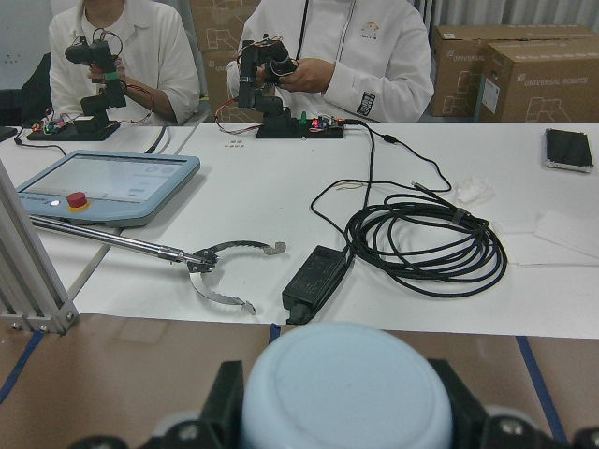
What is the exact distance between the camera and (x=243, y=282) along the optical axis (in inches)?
23.87

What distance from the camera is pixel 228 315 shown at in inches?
21.93

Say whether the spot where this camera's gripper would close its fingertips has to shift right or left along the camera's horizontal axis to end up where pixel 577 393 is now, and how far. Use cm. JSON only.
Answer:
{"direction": "right", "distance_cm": 22.3}

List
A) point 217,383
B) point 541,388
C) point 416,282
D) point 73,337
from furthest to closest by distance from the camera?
point 416,282, point 73,337, point 541,388, point 217,383

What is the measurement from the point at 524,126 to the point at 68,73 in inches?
50.84

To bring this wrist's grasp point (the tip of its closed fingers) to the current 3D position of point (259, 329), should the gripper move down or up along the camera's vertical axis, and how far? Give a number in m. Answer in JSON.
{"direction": "down", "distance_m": 0.049}

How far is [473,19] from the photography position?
2.849m

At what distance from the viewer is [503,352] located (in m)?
0.404

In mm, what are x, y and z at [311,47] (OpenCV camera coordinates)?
(27, -490, 1201)

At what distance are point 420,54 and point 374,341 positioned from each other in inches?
48.59

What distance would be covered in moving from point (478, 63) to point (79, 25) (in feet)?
7.185

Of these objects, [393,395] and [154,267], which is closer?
[393,395]

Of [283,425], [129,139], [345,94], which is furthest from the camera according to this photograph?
[345,94]

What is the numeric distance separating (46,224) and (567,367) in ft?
2.329

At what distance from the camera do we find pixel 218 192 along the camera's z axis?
0.803m

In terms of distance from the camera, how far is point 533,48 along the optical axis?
2367mm

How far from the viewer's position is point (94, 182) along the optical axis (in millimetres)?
790

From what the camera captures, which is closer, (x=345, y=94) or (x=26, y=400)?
(x=26, y=400)

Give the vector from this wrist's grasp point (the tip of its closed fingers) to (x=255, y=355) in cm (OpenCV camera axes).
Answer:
(-5.6, 6.8, 25.4)

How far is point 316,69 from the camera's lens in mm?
1121

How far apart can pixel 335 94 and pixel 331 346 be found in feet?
3.604

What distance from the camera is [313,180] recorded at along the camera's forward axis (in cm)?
82.6

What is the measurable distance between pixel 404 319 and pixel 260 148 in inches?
21.21

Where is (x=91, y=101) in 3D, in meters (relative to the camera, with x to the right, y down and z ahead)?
(-0.482, -0.283, 0.997)

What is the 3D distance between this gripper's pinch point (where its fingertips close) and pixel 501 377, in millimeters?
288

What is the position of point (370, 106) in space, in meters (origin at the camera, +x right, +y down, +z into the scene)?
(0.186, -0.320, 1.177)

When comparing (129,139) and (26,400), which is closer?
(26,400)
